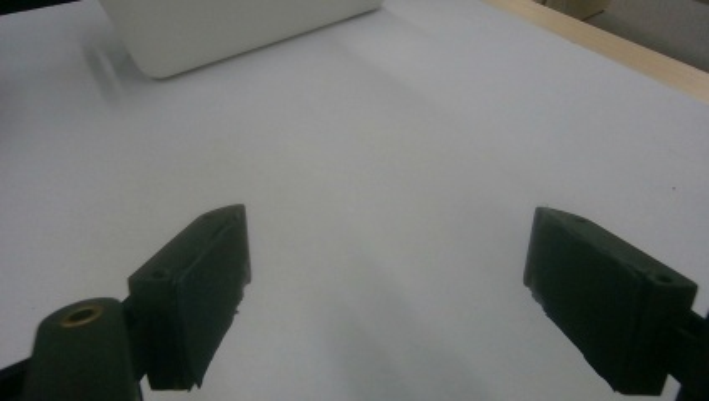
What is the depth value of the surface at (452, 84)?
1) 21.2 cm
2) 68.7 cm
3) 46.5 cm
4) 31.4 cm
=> 4
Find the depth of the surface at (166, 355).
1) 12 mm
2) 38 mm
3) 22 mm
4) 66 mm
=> 4
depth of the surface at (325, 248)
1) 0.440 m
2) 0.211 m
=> 2
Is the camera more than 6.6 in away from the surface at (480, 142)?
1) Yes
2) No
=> 1
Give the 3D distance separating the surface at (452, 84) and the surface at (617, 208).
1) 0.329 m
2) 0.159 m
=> 2
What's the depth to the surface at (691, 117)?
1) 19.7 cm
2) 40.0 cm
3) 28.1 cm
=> 3
